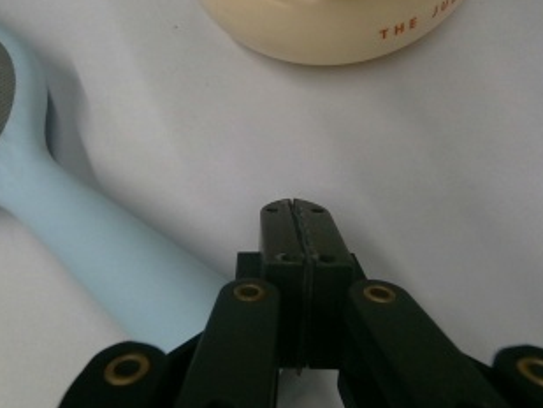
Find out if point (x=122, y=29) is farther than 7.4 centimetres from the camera yes
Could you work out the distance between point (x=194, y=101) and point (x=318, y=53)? about 4.7 centimetres
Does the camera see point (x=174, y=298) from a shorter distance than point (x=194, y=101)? yes
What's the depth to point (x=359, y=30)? about 11.0 centimetres
